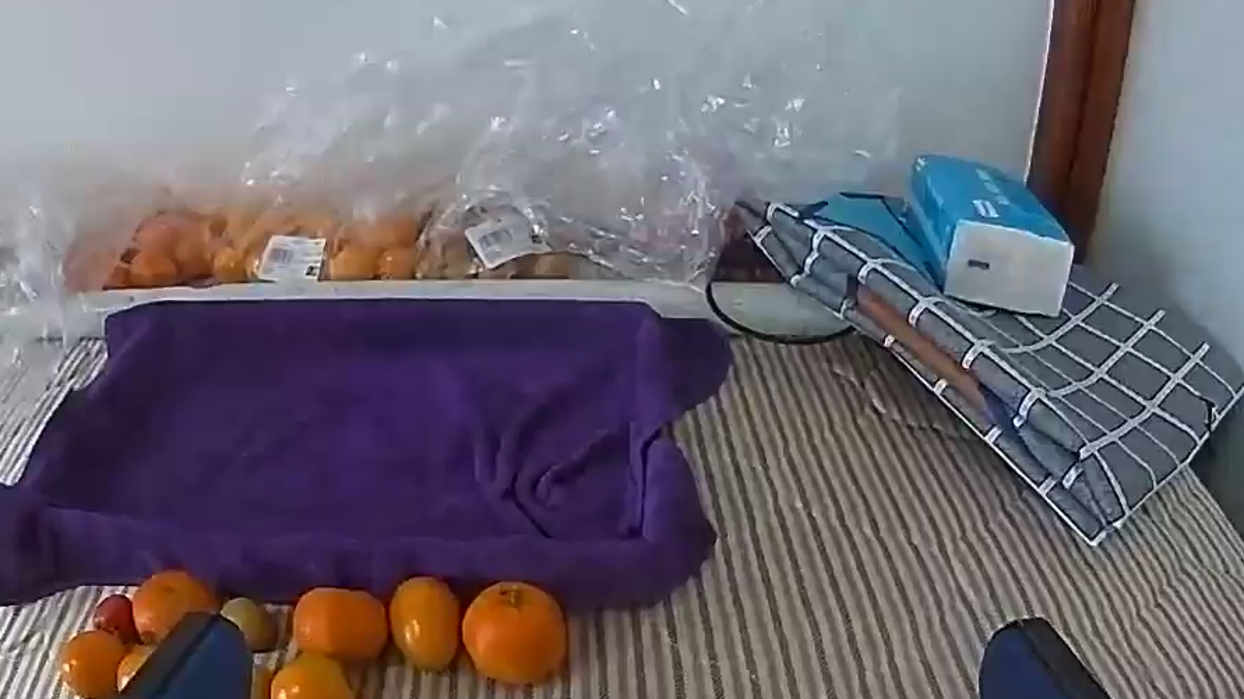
In image coordinates, is the purple towel at <277, 448> located right or left of the small orange at <517, 631>?
Answer: left
To put the small orange at <517, 631> at the purple towel at <277, 448>, which way in the frame must it move? Answer with up or down.
Answer: up
Would the small orange at <517, 631> be narrow enough for fingers opened to 0.85 in? Return a boolean.
Answer: false
